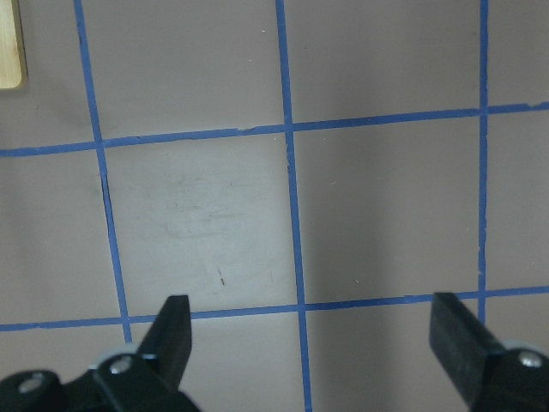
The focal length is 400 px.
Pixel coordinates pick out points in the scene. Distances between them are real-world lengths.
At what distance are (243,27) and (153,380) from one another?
0.46 m

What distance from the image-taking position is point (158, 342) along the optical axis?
111 mm

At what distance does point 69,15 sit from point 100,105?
10.8 centimetres

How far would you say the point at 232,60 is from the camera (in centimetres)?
48.1

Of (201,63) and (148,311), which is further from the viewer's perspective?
(148,311)

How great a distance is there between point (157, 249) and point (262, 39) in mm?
294

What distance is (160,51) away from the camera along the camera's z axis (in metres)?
0.48

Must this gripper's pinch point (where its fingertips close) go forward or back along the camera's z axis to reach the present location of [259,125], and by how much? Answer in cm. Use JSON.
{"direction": "forward", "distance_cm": 33.5}

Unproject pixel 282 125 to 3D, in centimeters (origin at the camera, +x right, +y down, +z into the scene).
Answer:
(0.1, -9.7, 49.4)

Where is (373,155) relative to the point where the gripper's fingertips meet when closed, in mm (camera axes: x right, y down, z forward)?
(103, -100, 340)

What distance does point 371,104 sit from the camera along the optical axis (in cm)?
48.8

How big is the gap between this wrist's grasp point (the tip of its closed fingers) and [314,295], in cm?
38.5

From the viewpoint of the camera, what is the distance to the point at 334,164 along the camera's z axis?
50.2cm

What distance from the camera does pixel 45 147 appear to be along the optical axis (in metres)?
0.50

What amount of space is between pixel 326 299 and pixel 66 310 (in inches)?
13.83

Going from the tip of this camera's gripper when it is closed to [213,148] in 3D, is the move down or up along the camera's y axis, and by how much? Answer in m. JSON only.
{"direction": "up", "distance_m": 0.109}

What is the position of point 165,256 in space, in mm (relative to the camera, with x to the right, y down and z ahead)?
(-153, 68, 526)

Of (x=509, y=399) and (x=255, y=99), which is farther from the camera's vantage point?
(x=255, y=99)

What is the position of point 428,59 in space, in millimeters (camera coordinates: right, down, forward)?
(175, -173, 478)

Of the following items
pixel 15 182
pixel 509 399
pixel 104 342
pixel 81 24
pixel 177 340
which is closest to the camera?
pixel 509 399

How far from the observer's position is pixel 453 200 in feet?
1.67

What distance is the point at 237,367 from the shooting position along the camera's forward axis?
21.79 inches

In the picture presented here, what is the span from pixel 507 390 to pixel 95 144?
0.52 meters

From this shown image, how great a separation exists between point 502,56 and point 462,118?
0.08 metres

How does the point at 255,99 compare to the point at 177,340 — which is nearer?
the point at 177,340

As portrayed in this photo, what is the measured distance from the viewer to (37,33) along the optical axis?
47.8 cm

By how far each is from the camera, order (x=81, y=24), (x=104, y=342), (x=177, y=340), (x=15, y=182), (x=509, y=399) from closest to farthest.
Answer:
(x=509, y=399), (x=177, y=340), (x=81, y=24), (x=15, y=182), (x=104, y=342)
